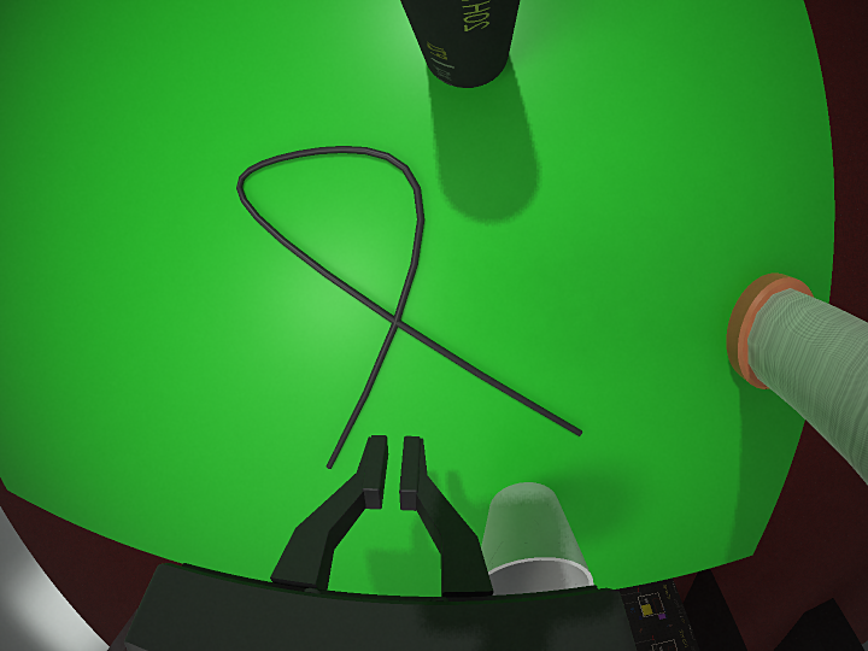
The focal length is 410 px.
<question>Is the can seen at <463, 37> beyond where the jaws end up after a 80 mm advance along their pointing direction?</question>
<answer>no</answer>
<question>Is the TCP nearer the cup seen at <527, 537> or pixel <660, 142>?</question>
<answer>cup seen at <527, 537></answer>
<question>Aligning with the can seen at <463, 37>. Lateral correction? Vertical correction in mm? Use signs: + is right and down.</question>
<answer>[28, -162]</answer>
<question>What 3D move, in the hand's own frame, puts the fingertips on pixel <752, 93> in mm? Positive means right and down and forward.</question>
<answer>[246, -180, 128]</answer>
<question>How much should the claw move across and up or down to aim at pixel <258, 269> in mm? Use signs: + is right and down.</question>
<answer>[-113, -30]</answer>
<question>How far must the jaws travel forward to reach the level of pixel <258, 269> in mm?</question>
<answer>142</answer>
